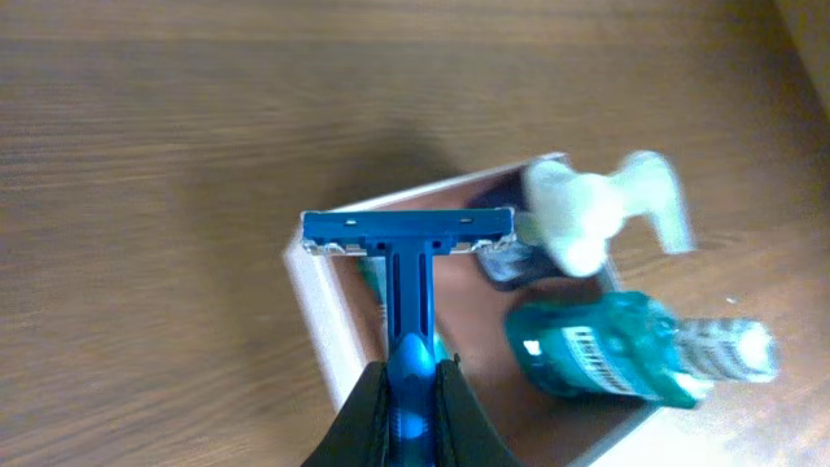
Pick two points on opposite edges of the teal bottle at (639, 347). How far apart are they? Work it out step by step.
True span ≈ 17.3 cm
Edge pixels: (507, 335), (777, 361)
Span in the image = √((777 - 507)² + (361 - 335)²) = 271 px
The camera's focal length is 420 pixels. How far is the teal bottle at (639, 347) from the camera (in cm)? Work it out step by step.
Distance from the camera = focal length · true span / span in the image = 420 · 17.3 / 271 = 26.8 cm
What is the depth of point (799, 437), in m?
0.469
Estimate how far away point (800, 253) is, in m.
0.562
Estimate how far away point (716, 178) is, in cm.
52.8
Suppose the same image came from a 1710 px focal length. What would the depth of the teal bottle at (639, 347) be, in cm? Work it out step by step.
Distance from the camera = focal length · true span / span in the image = 1710 · 17.3 / 271 = 109.2 cm
